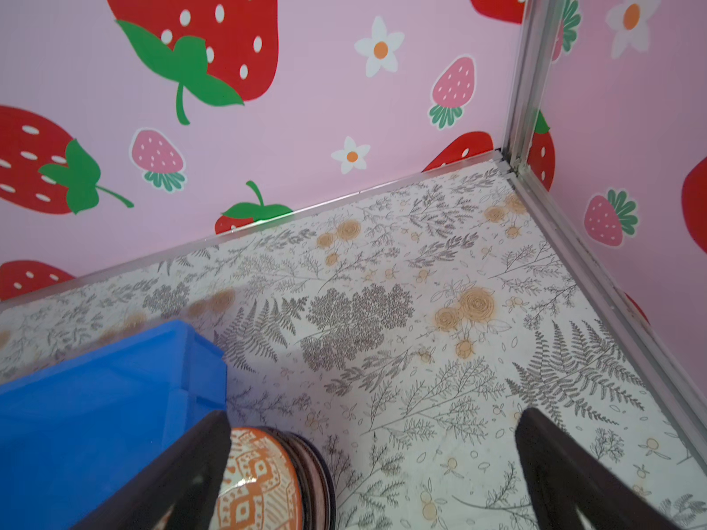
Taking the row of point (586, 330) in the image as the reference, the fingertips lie below it.
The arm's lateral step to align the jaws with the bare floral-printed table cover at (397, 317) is 34 mm right.
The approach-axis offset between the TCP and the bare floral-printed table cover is 247 mm.
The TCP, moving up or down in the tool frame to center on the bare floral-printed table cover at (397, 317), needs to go 147 mm down.
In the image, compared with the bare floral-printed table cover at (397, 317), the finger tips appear lower.
